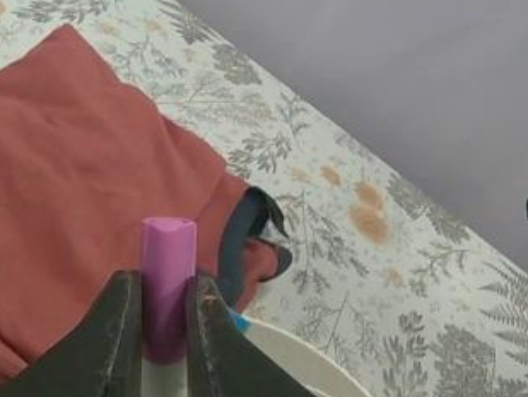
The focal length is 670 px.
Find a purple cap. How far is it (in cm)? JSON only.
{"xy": [168, 252], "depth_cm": 14.5}
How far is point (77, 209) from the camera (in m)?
0.36
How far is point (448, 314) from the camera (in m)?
0.51
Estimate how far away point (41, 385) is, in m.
0.09
